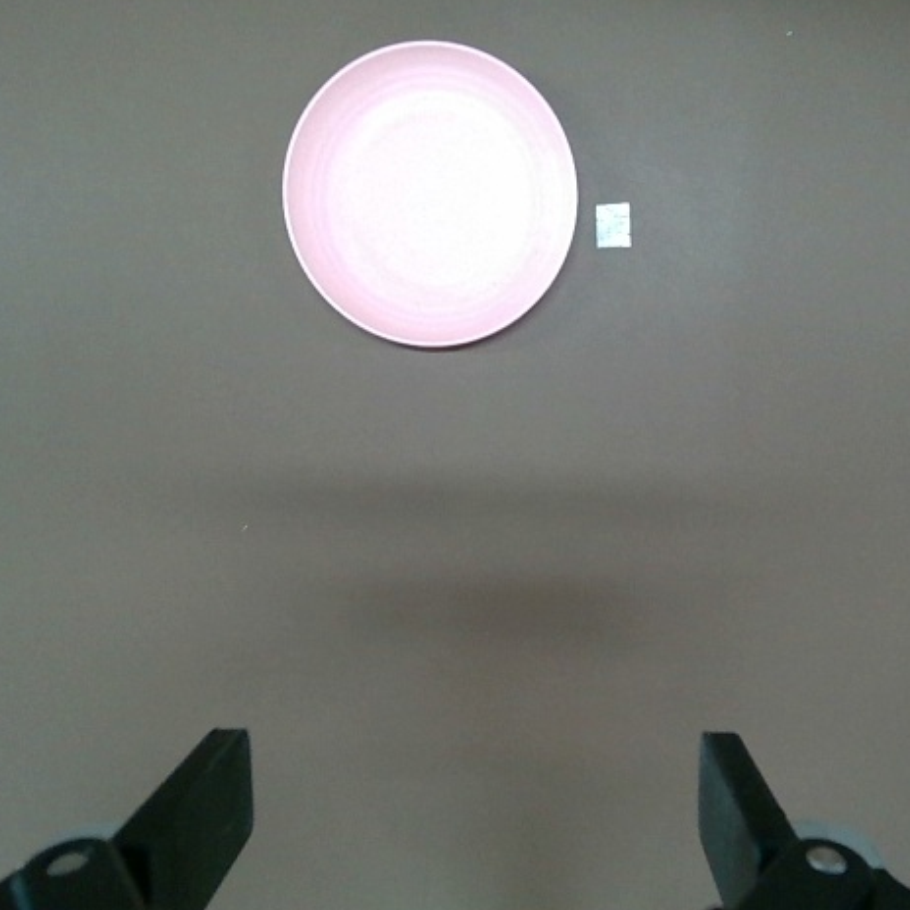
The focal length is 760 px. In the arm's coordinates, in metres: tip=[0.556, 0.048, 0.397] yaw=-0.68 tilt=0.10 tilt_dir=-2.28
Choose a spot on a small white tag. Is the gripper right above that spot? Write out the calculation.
Small white tag: pixel (614, 224)
Going straight down, the gripper lands at: (513, 441)
Gap right in the picture ≈ 0.073 m
Gap up in the picture ≈ 0.153 m
Picture right, in the arm's axes = (cos(yaw), sin(yaw)) = (cos(-0.68), sin(-0.68)) = (0.778, -0.629)
Picture up, in the arm's axes = (-sin(yaw), cos(yaw)) = (0.629, 0.778)
Move = gap right × picture right + gap up × picture up = 0.073 × (0.778, -0.629) + 0.153 × (0.629, 0.778) = (0.153, 0.073) m
Target = tip + move = (0.556, 0.048) + (0.153, 0.073) = (0.709, 0.121) m
Length of the move = √(0.153² + 0.073²) = 0.170 m
Lined up (within 0.02 m)? 0.170 ≥ 0.02, so no
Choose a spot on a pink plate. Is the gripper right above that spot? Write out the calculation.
Pink plate: pixel (428, 191)
Going straight down, the gripper lands at: (513, 441)
Gap right in the picture ≈ -0.057 m
Gap up in the picture ≈ 0.177 m
Picture right, in the arm's axes = (cos(yaw), sin(yaw)) = (cos(-0.68), sin(-0.68)) = (0.778, -0.629)
Picture up, in the arm's axes = (-sin(yaw), cos(yaw)) = (0.629, 0.778)
Move = gap right × picture right + gap up × picture up = -0.057 × (0.778, -0.629) + 0.177 × (0.629, 0.778) = (0.067, 0.174) m
Target = tip + move = (0.556, 0.048) + (0.067, 0.174) = (0.623, 0.222) m
Length of the move = √(0.067² + 0.174²) = 0.186 m
Lined up (within 0.02 m)? 0.186 ≥ 0.02, so no
